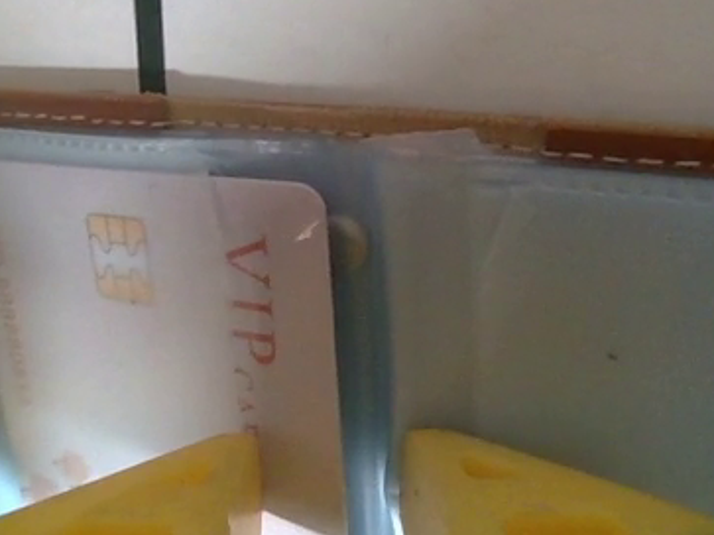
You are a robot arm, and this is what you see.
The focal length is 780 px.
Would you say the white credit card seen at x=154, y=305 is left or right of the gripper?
Left.

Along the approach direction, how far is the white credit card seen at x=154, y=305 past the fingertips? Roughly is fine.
0.01m.

